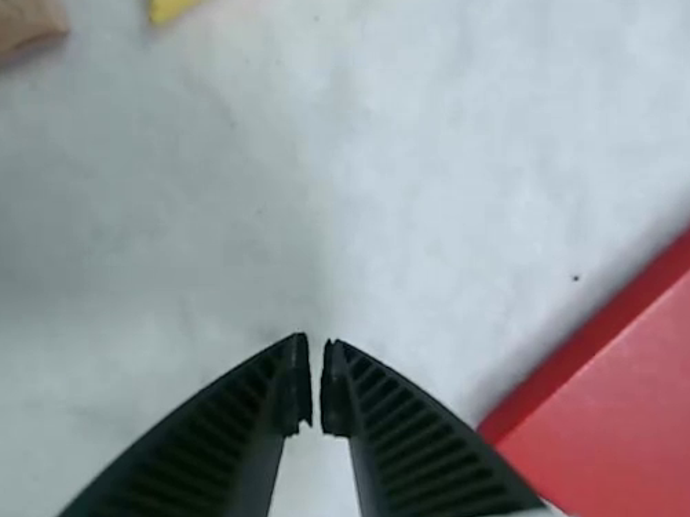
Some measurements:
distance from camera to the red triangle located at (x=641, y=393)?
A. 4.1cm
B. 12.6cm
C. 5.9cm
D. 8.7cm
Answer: B.
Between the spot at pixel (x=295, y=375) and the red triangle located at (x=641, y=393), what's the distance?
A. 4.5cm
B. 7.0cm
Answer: B.
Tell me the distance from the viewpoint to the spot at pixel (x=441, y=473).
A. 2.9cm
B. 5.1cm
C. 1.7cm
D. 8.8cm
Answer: D.
